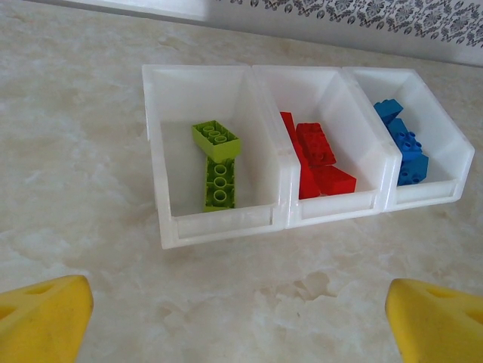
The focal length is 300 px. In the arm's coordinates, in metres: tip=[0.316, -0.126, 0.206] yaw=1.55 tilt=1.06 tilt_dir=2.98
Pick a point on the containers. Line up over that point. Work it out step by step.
Containers: pixel (219, 225)
Where the gripper would land: (183, 347)
Gap right in the picture ≈ 0.019 m
Gap up in the picture ≈ 0.096 m
Picture right, in the arm's axes = (cos(yaw), sin(yaw)) = (cos(1.55), sin(1.55)) = (0.021, 1.000)
Picture up, in the arm's axes = (-sin(yaw), cos(yaw)) = (-1.000, 0.021)
Move = gap right * picture right + gap up * picture up = 0.019 * (0.021, 1.000) + 0.096 * (-1.000, 0.021) = (-0.096, 0.021) m
Target = tip + move = (0.316, -0.126) + (-0.096, 0.021) = (0.220, -0.105) m
Length of the move = sqrt((-0.096)^2 + 0.021^2) = 0.098 m
Lined up before the move (within 0.02 m)? 0.098 >= 0.02, so no
